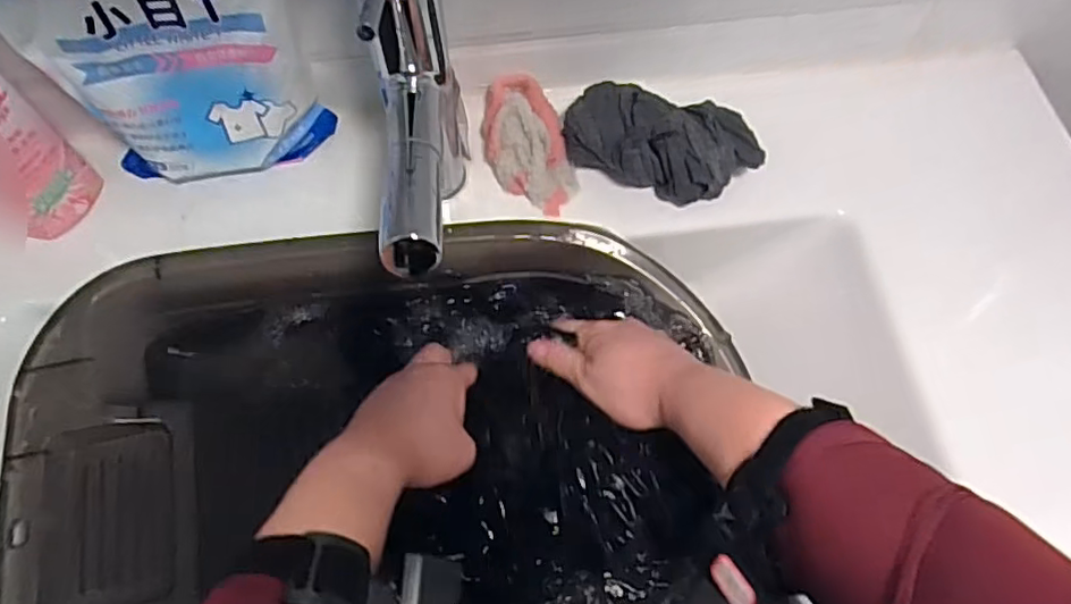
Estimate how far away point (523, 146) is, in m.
0.49
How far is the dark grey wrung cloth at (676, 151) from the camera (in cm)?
49.5
